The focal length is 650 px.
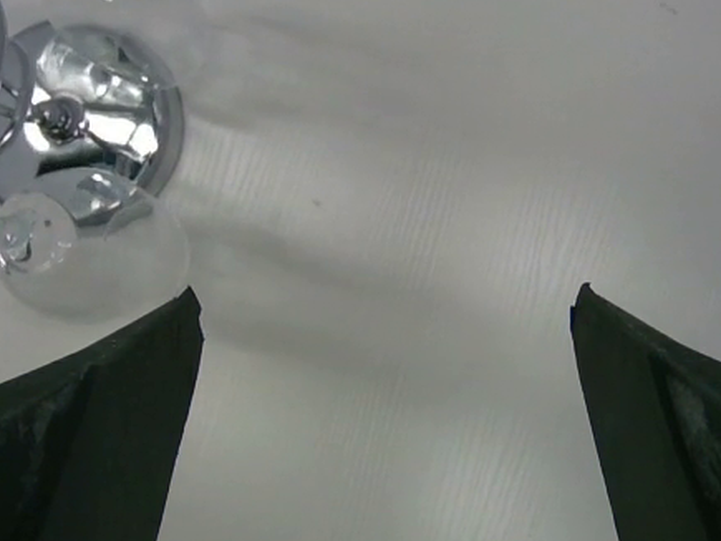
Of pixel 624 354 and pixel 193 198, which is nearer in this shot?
pixel 624 354

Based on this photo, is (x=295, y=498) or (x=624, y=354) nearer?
(x=624, y=354)

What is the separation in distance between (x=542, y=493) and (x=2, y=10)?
0.492 metres

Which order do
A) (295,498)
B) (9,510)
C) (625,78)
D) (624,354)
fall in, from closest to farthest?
(9,510), (624,354), (625,78), (295,498)

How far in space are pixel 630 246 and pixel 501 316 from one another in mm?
95

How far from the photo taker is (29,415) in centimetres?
8.8

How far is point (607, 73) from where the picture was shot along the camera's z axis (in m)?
0.410

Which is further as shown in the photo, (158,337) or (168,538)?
(168,538)

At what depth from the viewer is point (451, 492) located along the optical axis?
0.427 meters

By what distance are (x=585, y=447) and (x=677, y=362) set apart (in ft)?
1.133

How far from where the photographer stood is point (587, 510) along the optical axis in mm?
415

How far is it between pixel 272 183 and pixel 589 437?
0.266 m

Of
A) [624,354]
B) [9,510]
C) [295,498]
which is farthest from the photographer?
[295,498]

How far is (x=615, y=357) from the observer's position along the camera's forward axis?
11.6 cm

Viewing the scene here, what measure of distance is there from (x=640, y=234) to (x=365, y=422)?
0.217m

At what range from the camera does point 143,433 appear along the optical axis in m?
0.122

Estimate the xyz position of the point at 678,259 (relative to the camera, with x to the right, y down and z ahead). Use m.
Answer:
(0.206, -0.007, 0.405)

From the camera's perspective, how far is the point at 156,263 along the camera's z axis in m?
0.454

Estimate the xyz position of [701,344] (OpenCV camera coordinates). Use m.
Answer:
(0.219, 0.048, 0.404)

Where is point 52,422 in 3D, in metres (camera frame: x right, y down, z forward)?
(-0.041, 0.020, 0.092)

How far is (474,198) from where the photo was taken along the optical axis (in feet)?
1.390

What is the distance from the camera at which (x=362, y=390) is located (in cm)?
43.5

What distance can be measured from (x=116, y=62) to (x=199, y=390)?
0.745ft
